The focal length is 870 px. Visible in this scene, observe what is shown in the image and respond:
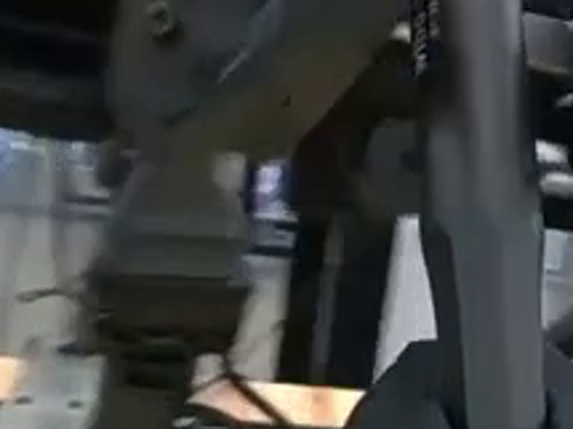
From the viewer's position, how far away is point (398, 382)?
8.9cm

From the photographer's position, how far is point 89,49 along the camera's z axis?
0.157m

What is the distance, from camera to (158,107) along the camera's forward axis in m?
0.139

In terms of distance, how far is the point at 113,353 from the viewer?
48.3 cm

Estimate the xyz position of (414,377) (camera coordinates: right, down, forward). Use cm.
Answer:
(1.4, 1.7, 8.9)

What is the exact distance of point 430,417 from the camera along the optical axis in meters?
0.079

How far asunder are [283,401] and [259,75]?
55.2cm

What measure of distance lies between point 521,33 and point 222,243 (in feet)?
1.225

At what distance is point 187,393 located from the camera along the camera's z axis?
1.636ft

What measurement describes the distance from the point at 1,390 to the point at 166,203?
9.17 inches

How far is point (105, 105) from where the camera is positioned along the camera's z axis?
0.152 m

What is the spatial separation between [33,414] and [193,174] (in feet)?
0.604

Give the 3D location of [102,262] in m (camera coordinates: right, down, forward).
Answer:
(-0.091, 0.025, 0.454)

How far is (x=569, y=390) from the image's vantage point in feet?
0.279

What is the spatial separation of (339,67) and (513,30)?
22 mm

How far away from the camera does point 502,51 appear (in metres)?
0.095

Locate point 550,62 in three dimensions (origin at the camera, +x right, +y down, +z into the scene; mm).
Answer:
(49, -28, 157)
